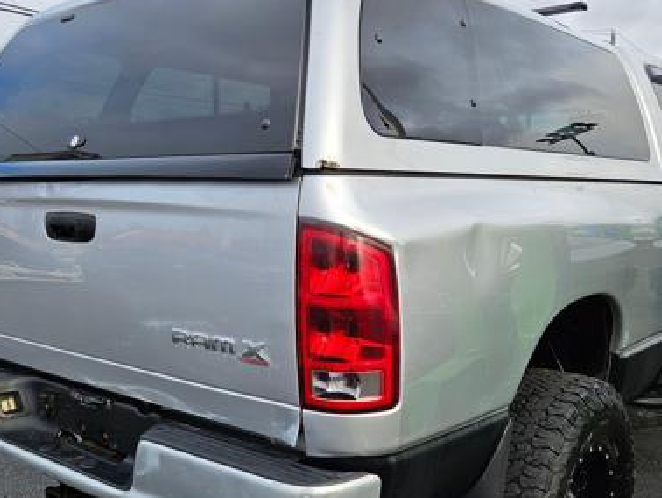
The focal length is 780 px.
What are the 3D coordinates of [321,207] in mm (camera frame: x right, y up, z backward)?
(-22, 91, -1756)

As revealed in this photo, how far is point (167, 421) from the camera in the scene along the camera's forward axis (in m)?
2.12

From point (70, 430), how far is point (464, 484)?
49.1 inches

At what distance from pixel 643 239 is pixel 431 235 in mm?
1371

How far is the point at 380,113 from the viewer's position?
1.96 meters

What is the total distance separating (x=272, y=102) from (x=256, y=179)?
221 millimetres

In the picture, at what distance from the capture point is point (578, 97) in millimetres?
2939

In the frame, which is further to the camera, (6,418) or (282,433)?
(6,418)

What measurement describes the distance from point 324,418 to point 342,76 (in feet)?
2.65

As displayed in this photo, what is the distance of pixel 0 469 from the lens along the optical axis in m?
3.77

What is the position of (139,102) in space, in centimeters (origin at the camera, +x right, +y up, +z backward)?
(-58, 44, -238)

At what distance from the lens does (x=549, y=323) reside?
2302 mm

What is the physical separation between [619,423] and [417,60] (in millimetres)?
1313

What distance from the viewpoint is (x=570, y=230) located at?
2.40m

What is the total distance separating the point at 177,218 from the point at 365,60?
2.02 feet

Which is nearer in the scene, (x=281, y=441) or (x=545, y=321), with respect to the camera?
(x=281, y=441)

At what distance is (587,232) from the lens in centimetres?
250

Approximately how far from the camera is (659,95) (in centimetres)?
358

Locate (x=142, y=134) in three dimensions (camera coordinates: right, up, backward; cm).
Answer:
(-53, 32, -222)

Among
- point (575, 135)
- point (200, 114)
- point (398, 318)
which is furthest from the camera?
point (575, 135)

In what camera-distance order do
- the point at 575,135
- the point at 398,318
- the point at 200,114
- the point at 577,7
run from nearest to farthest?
the point at 398,318
the point at 200,114
the point at 575,135
the point at 577,7

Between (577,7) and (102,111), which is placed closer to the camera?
(102,111)

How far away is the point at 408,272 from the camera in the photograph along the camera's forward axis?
1788 millimetres
